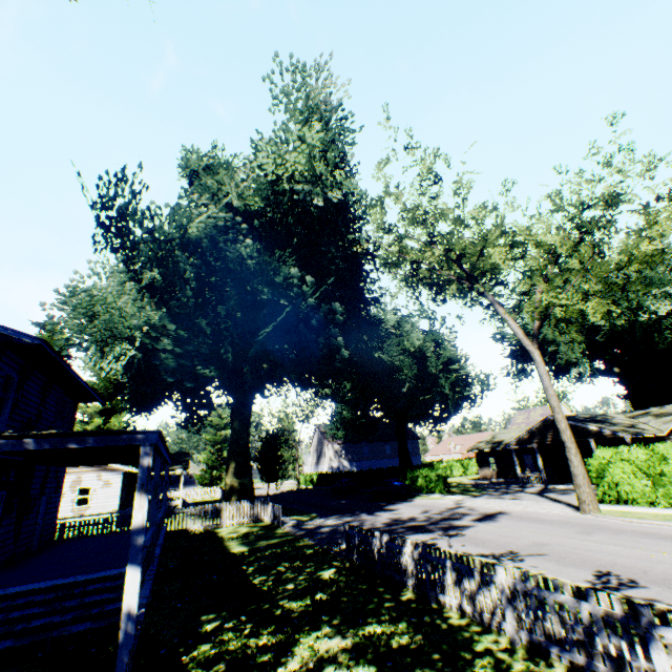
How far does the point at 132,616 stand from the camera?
6.12m

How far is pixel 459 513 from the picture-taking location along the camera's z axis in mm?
20500

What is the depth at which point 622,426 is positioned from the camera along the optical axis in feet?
87.5

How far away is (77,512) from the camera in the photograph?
2744 cm

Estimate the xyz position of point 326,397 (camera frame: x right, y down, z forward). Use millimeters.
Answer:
(-1811, 11152, 61000)

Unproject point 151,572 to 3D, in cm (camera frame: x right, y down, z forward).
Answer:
(-510, 656, 930)

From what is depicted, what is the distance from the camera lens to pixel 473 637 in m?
6.79

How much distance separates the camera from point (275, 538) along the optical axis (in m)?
18.4

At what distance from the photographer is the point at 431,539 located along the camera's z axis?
15.0 m

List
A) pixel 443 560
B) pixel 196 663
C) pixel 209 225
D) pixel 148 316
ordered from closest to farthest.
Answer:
pixel 196 663
pixel 443 560
pixel 209 225
pixel 148 316

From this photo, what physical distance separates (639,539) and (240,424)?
24.5m

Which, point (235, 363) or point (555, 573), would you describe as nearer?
point (555, 573)

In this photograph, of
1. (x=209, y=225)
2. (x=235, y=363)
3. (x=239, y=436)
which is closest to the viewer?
(x=209, y=225)

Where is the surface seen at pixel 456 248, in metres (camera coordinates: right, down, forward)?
(7.32, -5.34, 20.45)

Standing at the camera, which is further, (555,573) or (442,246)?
(442,246)

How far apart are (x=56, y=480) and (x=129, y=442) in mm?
14435

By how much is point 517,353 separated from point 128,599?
171 ft

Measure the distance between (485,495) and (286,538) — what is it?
1835 centimetres

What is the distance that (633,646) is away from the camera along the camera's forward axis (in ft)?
15.8

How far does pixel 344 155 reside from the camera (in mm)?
24469

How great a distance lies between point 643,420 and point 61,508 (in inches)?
1946

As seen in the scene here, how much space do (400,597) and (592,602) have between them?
206 inches

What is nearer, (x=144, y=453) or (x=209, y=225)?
(x=144, y=453)
